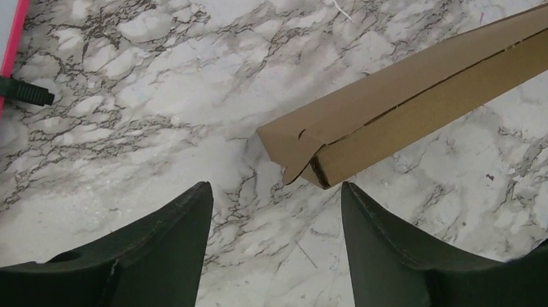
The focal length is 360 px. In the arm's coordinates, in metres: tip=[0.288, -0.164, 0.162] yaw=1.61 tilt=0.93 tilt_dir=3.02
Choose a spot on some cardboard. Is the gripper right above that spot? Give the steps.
Cardboard: pixel (334, 137)
Going straight down, the gripper lands at: (244, 174)
Offset right in the picture ≈ 0.028 m
Offset up in the picture ≈ 0.023 m
Picture right, in the arm's axes = (cos(yaw), sin(yaw)) = (cos(1.61), sin(1.61)) = (-0.039, 0.999)
Picture up, in the arm's axes = (-sin(yaw), cos(yaw)) = (-0.999, -0.039)
Move = offset right × picture right + offset up × picture up = 0.028 × (-0.039, 0.999) + 0.023 × (-0.999, -0.039) = (-0.024, 0.027) m
Target = tip + move = (0.288, -0.164) + (-0.024, 0.027) = (0.264, -0.137) m
Length of the move = √((-0.024)² + 0.027²) = 0.036 m
Lined up (within 0.02 m)? 0.036 ≥ 0.02, so no
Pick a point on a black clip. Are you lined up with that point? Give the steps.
Black clip: pixel (6, 87)
Going straight down, the gripper lands at: (244, 174)
Offset right in the picture ≈ -0.155 m
Offset up in the picture ≈ 0.059 m
Picture right, in the arm's axes = (cos(yaw), sin(yaw)) = (cos(1.61), sin(1.61)) = (-0.039, 0.999)
Picture up, in the arm's axes = (-sin(yaw), cos(yaw)) = (-0.999, -0.039)
Move = offset right × picture right + offset up × picture up = -0.155 × (-0.039, 0.999) + 0.059 × (-0.999, -0.039) = (-0.053, -0.157) m
Target = tip + move = (0.288, -0.164) + (-0.053, -0.157) = (0.235, -0.321) m
Length of the move = √((-0.053)² + (-0.157)²) = 0.166 m
Lined up (within 0.02 m)? 0.166 ≥ 0.02, so no
